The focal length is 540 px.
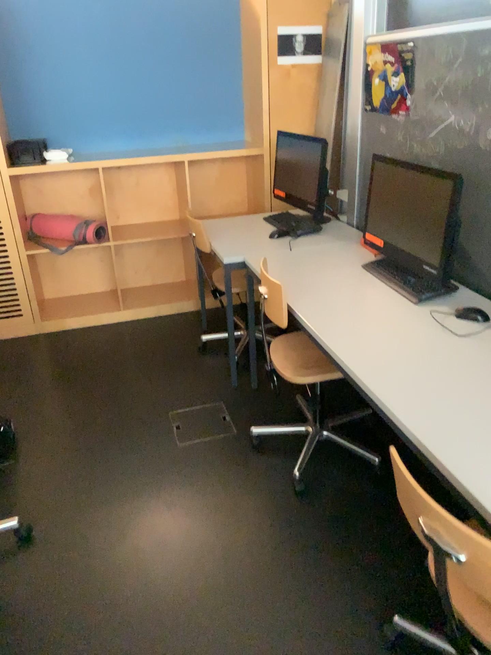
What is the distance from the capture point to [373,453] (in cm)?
235

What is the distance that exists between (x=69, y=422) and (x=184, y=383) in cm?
64

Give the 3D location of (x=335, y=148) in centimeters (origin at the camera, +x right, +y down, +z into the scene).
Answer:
(60, -113, 357)

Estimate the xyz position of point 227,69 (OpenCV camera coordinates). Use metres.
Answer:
(-0.12, -1.74, 3.78)

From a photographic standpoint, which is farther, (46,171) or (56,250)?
(56,250)

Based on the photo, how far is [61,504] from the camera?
7.08 ft

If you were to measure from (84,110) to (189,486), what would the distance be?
8.62 ft

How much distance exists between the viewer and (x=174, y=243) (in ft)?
13.5

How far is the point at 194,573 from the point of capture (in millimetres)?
1835

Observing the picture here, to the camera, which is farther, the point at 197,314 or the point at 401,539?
the point at 197,314

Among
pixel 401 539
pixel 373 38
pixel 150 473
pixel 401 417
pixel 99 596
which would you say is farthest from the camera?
pixel 373 38

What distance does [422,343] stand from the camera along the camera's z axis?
5.69 ft

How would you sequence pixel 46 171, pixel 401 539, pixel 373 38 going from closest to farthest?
pixel 401 539 → pixel 373 38 → pixel 46 171

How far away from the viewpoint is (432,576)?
1.34 m

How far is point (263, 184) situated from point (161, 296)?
1100mm

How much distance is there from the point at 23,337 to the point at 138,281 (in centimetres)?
94

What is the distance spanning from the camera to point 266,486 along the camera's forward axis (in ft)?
7.26

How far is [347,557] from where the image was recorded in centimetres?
187

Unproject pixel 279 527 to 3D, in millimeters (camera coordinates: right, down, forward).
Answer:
(127, 763, 2008)

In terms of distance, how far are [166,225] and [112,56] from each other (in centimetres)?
113

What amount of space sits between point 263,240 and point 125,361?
1112 millimetres

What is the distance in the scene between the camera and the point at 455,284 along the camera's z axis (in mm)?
2123

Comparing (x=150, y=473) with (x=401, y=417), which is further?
(x=150, y=473)
